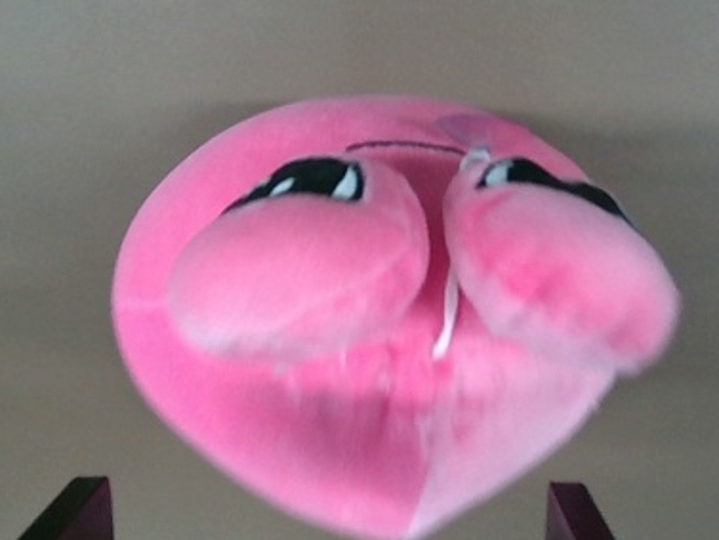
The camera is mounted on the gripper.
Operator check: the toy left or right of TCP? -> right
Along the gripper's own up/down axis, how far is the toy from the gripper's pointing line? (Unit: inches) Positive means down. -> -1.6
